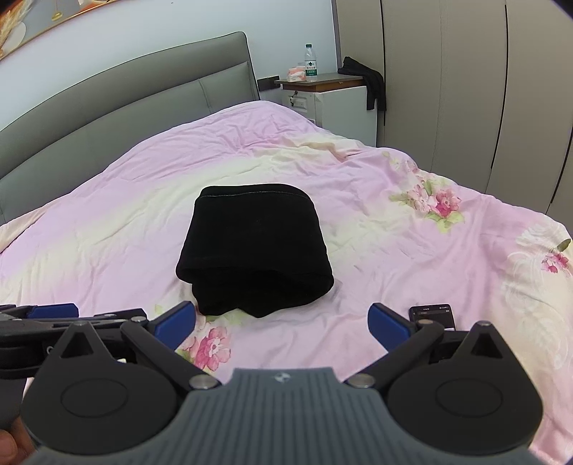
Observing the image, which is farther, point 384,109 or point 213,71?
point 384,109

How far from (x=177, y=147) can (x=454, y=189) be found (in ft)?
2.990

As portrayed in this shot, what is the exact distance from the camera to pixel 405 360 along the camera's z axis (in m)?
0.066

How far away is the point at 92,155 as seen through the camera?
0.924 meters

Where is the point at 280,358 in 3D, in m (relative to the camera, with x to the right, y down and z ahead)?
(-0.009, 0.172, 0.374)

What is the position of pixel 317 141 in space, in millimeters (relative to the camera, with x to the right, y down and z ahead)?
(96, -314, 804)

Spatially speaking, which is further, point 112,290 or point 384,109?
point 384,109

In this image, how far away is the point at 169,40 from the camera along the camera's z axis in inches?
39.72

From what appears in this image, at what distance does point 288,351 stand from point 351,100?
1.478 metres

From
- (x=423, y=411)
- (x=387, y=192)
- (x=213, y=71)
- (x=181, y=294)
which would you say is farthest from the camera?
(x=213, y=71)

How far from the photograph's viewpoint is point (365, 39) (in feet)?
4.432

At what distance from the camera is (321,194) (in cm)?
65.2

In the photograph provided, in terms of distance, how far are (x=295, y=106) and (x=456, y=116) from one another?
0.939m

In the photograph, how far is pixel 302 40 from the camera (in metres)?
1.398

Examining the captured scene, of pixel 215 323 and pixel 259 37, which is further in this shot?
pixel 259 37

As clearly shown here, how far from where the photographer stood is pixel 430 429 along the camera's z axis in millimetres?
39

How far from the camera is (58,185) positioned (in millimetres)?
872

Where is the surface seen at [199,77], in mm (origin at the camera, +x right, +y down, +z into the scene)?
(-426, -803, 1094)

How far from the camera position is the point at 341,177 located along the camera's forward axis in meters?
0.676

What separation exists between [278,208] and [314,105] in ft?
3.547

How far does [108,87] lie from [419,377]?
1399 millimetres

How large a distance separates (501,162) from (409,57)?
31.64 inches

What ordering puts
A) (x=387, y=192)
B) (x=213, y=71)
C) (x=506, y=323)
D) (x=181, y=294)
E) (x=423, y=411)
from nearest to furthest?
1. (x=423, y=411)
2. (x=506, y=323)
3. (x=181, y=294)
4. (x=387, y=192)
5. (x=213, y=71)
